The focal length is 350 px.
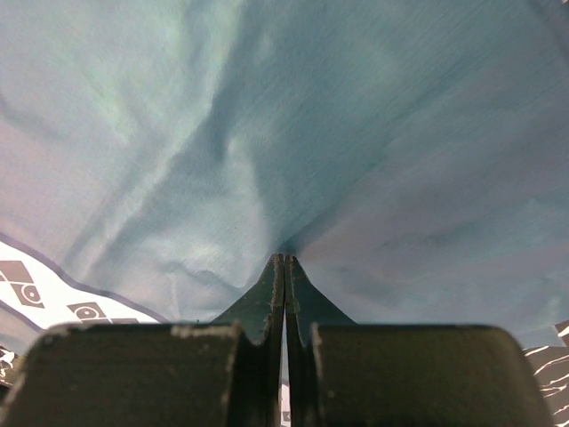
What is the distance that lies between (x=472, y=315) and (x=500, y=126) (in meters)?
0.102

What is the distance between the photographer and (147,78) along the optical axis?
111 mm

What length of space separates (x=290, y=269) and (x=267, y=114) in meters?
0.054

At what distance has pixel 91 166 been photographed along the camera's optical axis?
0.436 feet

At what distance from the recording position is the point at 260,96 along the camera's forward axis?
112mm

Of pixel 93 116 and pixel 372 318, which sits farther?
pixel 372 318

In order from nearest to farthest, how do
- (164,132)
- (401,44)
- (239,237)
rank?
1. (401,44)
2. (164,132)
3. (239,237)

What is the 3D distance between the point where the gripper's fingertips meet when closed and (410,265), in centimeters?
5.7

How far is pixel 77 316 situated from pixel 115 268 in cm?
5.2

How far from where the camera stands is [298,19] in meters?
0.098

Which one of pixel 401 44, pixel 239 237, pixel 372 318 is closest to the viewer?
pixel 401 44

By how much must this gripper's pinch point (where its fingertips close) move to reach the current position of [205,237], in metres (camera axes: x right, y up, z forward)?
(-0.034, 0.011, 0.003)

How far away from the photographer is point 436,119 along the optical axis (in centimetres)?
11.5

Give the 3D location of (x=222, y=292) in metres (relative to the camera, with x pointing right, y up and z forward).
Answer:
(-0.032, -0.037, 0.173)

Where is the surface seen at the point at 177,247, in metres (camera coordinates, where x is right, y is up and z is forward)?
(-0.050, -0.014, 0.157)

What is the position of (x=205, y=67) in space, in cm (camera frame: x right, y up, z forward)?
(-2.6, 4.7, 10.7)

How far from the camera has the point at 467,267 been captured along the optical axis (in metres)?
0.154

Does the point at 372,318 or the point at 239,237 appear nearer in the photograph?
the point at 239,237

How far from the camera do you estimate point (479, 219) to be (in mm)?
138

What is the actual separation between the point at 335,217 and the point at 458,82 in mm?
64

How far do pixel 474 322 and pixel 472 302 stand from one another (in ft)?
0.077

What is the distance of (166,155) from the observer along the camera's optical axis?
128 millimetres

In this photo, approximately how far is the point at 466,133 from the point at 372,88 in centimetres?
3.7

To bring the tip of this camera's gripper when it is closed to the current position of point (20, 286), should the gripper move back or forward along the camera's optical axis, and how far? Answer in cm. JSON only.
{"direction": "forward", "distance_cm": 3.0}

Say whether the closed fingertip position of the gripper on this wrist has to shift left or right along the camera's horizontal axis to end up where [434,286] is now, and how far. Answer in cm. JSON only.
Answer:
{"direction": "right", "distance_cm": 7.0}

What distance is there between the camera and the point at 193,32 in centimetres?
10.1
